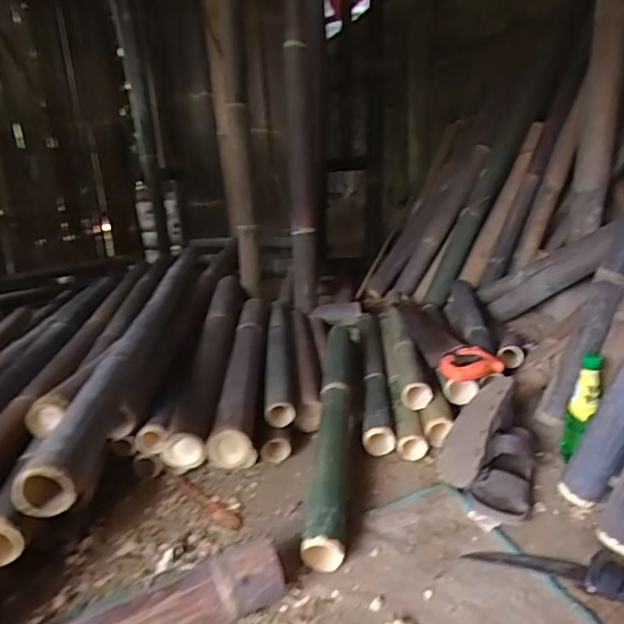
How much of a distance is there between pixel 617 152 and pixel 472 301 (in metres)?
0.647

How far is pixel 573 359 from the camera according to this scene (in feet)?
3.295

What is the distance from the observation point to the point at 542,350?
1.143 m

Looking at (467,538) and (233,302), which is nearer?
(467,538)

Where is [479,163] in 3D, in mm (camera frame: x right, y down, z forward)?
(599, -531, 1849)

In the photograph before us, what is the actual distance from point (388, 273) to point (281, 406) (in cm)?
93.1

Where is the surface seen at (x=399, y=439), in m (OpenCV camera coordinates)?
(0.165, 0.241, 0.972)

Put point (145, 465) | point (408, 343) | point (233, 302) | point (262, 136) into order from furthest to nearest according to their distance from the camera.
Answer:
point (262, 136)
point (233, 302)
point (408, 343)
point (145, 465)

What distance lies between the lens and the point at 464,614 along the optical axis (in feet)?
2.253

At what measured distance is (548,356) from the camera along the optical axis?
3.661 feet

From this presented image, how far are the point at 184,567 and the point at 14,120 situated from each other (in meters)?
1.766

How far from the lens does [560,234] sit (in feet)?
5.091

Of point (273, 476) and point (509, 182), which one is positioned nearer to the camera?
point (273, 476)

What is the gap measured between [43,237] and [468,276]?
67.89 inches

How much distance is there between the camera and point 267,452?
3.221 feet

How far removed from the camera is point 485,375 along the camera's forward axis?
1.045 meters

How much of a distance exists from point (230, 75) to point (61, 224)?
923mm

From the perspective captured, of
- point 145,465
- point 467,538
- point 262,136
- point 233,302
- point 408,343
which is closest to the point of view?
point 467,538

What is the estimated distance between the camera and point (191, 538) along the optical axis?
0.834 m

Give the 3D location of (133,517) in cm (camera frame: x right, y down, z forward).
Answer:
(-30.9, 35.6, 89.4)

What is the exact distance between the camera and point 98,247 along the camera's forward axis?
2244 mm

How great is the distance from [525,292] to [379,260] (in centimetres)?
54.6

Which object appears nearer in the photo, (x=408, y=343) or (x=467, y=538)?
(x=467, y=538)
